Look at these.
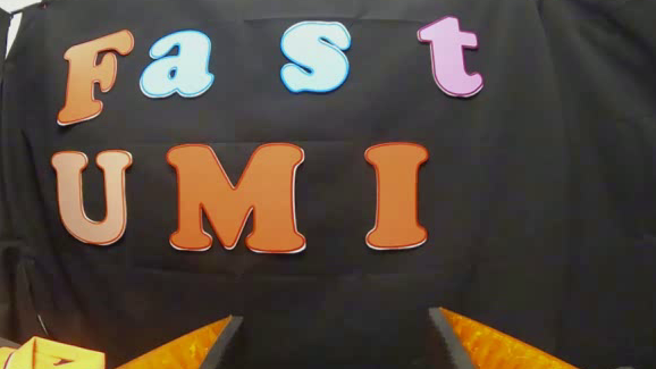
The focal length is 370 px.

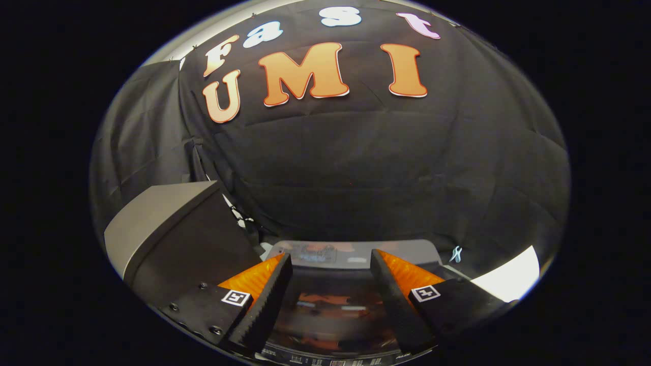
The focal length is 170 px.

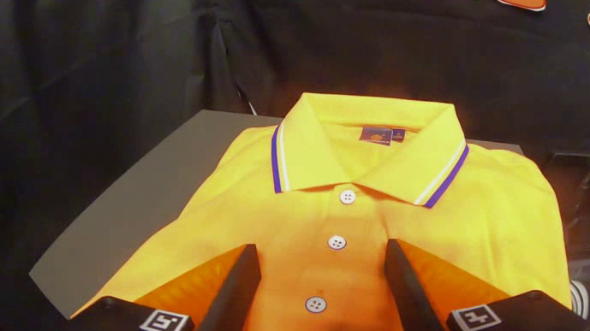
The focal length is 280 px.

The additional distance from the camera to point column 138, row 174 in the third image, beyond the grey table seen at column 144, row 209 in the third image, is 45mm.
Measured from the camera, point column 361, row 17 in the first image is 1044mm away.
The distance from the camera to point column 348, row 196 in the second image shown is 820mm.
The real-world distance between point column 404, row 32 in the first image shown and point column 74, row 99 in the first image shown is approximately 1116mm.
